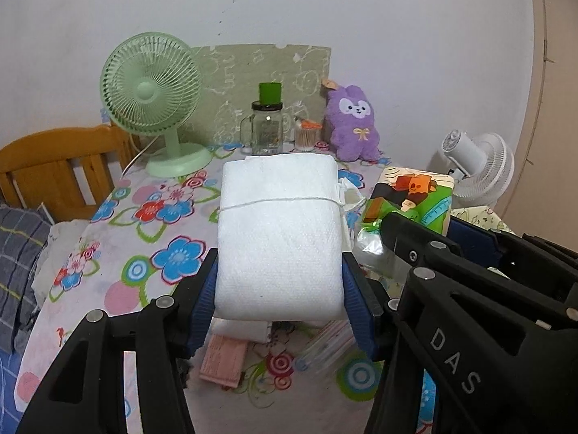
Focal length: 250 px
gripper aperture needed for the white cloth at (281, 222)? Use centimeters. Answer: 6.2 cm
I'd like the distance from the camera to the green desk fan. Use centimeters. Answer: 38.6 cm
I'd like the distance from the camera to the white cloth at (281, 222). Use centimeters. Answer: 11.4 cm
